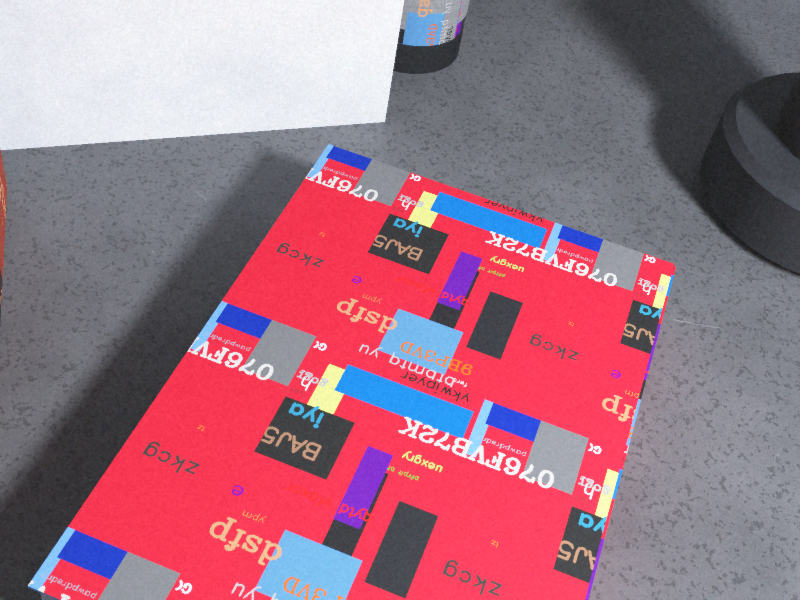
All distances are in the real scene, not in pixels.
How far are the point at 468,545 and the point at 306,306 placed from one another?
0.095 m

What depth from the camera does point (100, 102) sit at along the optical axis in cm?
41.1

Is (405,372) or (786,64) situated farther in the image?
(786,64)

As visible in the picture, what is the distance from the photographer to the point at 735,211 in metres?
0.430

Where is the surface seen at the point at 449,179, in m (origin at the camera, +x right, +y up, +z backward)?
(0.020, 0.049, -0.439)

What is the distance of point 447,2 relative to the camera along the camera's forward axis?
46.1 cm

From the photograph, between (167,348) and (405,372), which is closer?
(405,372)

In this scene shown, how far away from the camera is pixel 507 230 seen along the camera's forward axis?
0.380m

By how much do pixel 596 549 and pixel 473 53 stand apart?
275mm

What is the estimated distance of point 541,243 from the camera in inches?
14.88

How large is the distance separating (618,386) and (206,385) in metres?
0.127

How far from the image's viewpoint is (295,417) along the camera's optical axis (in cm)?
31.4

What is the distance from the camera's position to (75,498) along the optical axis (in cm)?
31.9

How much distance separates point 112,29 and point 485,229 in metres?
0.153

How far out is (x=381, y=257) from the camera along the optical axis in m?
0.363

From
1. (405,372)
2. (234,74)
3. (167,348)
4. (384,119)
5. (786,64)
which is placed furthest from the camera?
(786,64)

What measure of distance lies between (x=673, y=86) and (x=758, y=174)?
10.4 cm

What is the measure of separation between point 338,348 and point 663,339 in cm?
13.1

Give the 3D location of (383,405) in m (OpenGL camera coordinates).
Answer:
(-0.005, -0.031, -0.321)

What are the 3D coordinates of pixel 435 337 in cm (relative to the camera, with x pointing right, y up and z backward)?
(1.1, -1.2, -34.2)

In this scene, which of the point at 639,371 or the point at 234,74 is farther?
the point at 234,74

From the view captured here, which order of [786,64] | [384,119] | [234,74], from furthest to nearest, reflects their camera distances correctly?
[786,64] → [384,119] → [234,74]

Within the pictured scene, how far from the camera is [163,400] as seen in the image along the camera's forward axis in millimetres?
311
